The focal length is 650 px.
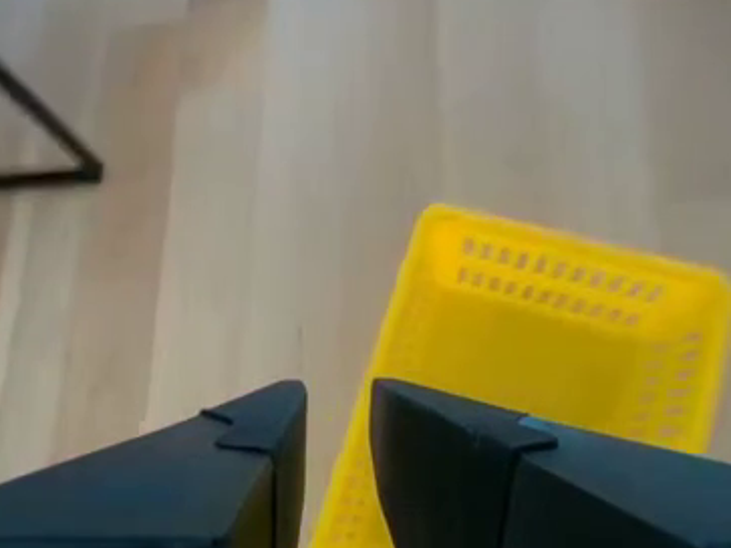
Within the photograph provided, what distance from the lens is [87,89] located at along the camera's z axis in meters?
0.372

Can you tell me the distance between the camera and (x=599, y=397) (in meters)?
0.302

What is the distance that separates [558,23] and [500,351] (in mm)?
183

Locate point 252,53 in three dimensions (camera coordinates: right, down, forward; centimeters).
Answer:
(-6.5, -12.5, 37.2)

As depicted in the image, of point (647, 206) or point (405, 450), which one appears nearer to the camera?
point (405, 450)

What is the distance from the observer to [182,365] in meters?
0.319

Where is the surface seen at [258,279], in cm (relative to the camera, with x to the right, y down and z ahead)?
(-5.6, 0.3, 33.1)

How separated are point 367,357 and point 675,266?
134mm

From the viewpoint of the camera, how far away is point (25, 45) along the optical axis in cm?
38.6

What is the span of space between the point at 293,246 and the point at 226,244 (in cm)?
3.6

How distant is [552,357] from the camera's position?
12.10 inches

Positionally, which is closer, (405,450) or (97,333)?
(405,450)

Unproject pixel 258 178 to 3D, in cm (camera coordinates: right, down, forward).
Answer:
(-5.8, -5.1, 34.8)

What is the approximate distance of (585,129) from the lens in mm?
349

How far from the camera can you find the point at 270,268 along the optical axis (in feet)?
1.092

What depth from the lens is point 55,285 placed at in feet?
1.102

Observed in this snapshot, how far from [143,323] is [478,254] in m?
0.170

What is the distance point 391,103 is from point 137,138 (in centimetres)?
14.3

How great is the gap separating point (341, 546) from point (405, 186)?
178 millimetres

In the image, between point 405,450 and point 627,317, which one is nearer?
point 405,450

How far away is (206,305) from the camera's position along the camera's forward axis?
1.076ft
